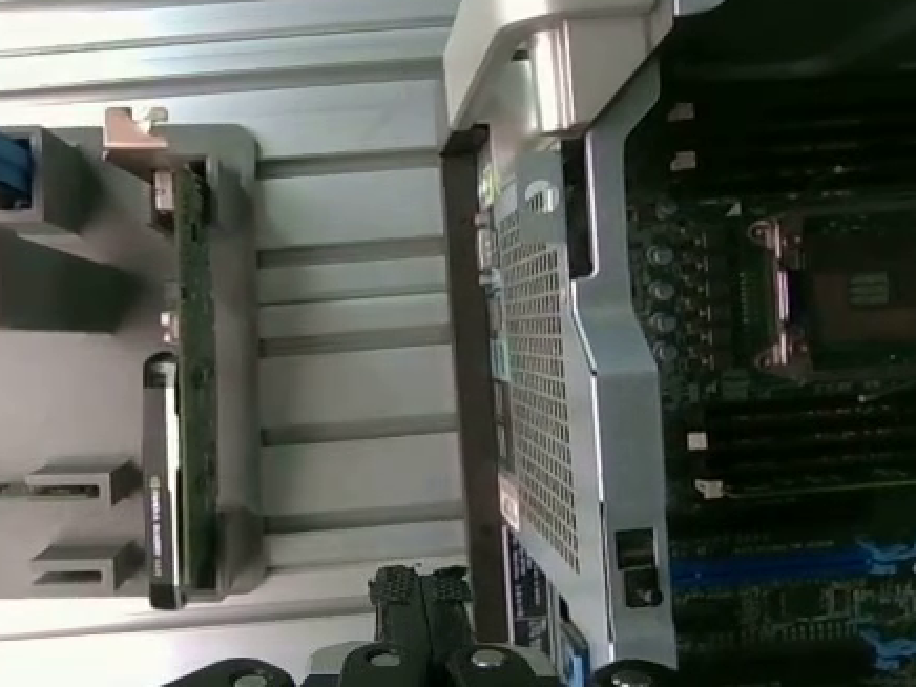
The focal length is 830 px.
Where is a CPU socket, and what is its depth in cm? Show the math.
Location: (868, 301)
Opposite edges: (858, 206), (867, 376)
Apparent size = sqrt((867 - 858)^2 + (376 - 206)^2) = 170 px
Real size ≈ 7.3 cm
Depth = focal length * real size / apparent size = 830 * 7.3 / 170 = 35.6 cm
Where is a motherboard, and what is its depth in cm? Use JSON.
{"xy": [841, 234], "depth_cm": 35.3}
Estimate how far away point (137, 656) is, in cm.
37.4
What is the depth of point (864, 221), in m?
0.353
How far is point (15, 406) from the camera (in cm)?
36.5
